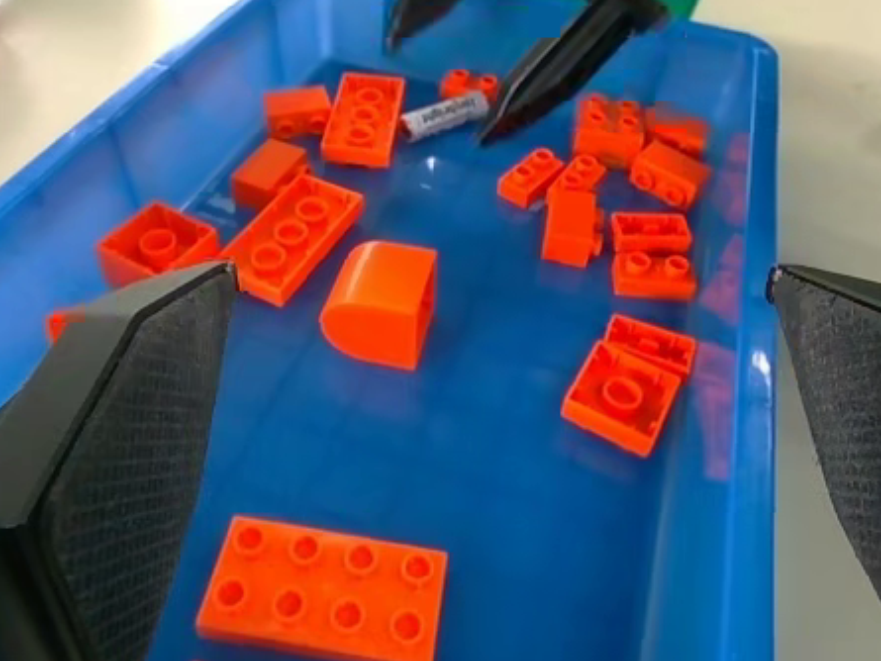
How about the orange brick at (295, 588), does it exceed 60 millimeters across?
no

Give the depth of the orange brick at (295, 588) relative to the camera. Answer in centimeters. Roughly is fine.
around 19 centimeters

